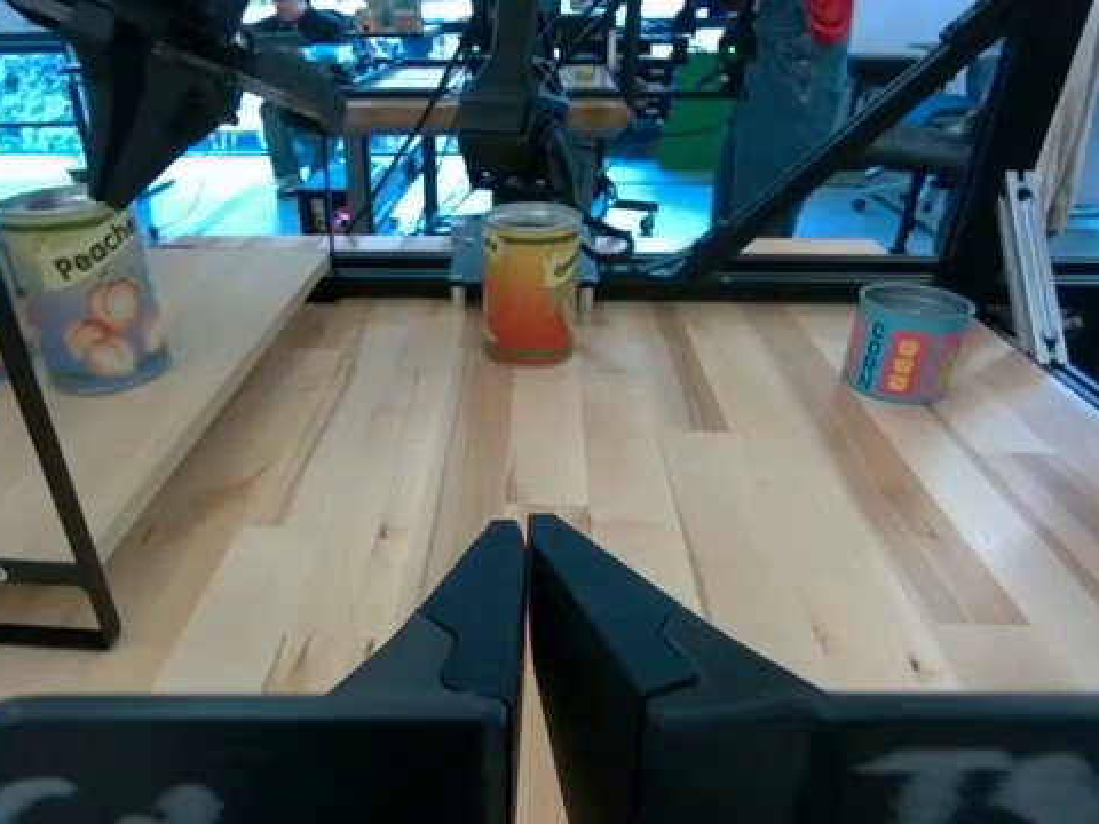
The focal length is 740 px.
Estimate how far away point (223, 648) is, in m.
0.30
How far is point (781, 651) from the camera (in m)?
0.30
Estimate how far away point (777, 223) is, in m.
0.59
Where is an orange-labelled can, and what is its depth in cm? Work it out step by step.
Location: (532, 230)
Endpoints: (532, 204), (532, 362)
Apparent size = 362 - 204 = 158 px
Physical size: about 10.8 cm
Distance from the camera = focal length * physical size / apparent size = 740 * 10.8 / 158 = 50.6 cm
